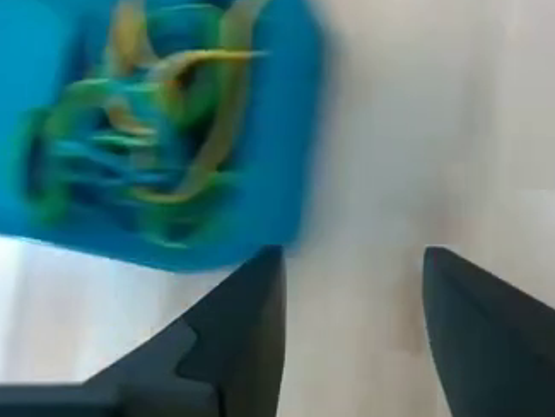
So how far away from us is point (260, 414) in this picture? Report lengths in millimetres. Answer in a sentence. Point (260, 414) has a depth from the camera of 81 millimeters.
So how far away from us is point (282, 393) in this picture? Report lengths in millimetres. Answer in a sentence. Point (282, 393) has a depth from the camera of 224 millimeters.
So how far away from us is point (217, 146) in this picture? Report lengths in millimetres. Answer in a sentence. Point (217, 146) has a depth from the camera of 214 millimeters.
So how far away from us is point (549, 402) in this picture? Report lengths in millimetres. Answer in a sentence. Point (549, 402) has a depth from the camera of 62 millimeters.
